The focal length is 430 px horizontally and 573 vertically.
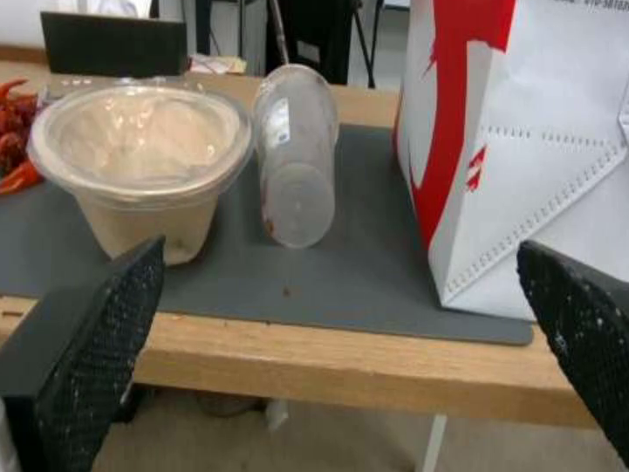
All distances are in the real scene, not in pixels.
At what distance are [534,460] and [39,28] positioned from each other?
1.502 m

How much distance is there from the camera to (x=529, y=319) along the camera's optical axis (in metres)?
0.279

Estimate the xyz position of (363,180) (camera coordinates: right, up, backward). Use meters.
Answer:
(0.053, 0.046, -0.465)

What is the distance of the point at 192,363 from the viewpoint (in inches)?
9.30

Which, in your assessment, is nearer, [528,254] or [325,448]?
[528,254]

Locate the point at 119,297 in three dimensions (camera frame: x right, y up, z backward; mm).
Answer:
(-45, -11, -96)

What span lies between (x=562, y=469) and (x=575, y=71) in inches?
51.38

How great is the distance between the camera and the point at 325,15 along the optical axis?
249.3 centimetres

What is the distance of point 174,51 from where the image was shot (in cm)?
75.0

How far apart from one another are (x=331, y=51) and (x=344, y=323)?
225.5 cm

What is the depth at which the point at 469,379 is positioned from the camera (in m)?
0.232

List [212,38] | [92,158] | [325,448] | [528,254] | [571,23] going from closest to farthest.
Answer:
[528,254] < [571,23] < [92,158] < [325,448] < [212,38]

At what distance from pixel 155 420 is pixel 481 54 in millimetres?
1218

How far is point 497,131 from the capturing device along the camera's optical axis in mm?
243

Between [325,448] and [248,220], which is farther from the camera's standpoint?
[325,448]

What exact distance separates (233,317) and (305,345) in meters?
0.049

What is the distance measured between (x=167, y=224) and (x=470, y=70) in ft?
0.686

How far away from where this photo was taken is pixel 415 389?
23.3 cm

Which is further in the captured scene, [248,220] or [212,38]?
[212,38]

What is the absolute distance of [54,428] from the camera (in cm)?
7.3

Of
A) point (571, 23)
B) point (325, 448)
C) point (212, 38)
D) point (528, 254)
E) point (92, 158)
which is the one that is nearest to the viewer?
point (528, 254)

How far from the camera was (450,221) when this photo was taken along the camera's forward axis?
10.77 inches

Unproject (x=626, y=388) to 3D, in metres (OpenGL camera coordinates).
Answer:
(0.061, -0.022, -0.084)
